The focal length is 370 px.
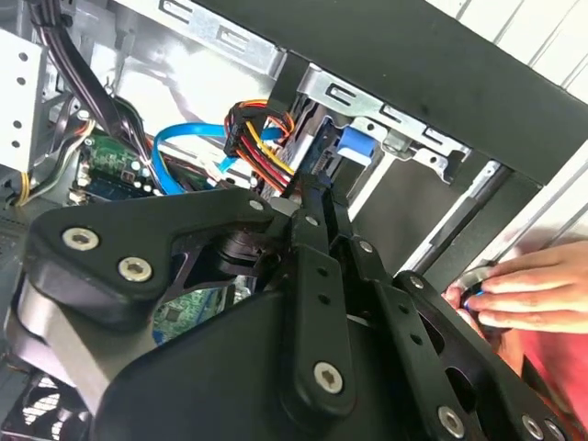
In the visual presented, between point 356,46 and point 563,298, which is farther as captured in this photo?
point 563,298

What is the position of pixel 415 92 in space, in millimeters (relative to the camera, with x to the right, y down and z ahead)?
(49, -50, 144)

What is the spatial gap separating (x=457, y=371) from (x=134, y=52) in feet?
1.032

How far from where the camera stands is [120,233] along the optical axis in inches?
2.93

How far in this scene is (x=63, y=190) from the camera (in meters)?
0.352

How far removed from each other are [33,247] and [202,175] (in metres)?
0.235

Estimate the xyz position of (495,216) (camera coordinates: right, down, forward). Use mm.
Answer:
(98, -1, 174)

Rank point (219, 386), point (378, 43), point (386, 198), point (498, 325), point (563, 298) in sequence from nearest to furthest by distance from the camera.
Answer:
point (219, 386)
point (378, 43)
point (386, 198)
point (563, 298)
point (498, 325)

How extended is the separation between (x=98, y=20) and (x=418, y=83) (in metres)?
0.205

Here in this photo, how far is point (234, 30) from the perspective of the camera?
0.134 m

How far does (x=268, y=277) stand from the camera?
111 mm

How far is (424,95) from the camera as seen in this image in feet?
0.473

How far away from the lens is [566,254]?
38.2 cm

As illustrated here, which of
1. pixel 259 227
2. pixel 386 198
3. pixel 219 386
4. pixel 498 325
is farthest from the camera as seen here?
pixel 498 325

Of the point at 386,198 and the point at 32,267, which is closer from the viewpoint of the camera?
the point at 32,267

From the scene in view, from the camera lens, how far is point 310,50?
136 millimetres

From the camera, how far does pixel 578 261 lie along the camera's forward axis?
371 millimetres

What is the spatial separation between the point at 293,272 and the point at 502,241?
0.392m

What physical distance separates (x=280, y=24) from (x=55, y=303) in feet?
0.378

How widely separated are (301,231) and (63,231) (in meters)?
0.061

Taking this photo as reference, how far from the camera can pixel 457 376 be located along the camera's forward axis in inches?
3.83

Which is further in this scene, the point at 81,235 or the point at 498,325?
the point at 498,325

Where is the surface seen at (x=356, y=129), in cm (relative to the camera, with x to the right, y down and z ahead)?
(3.0, -4.1, 16.7)
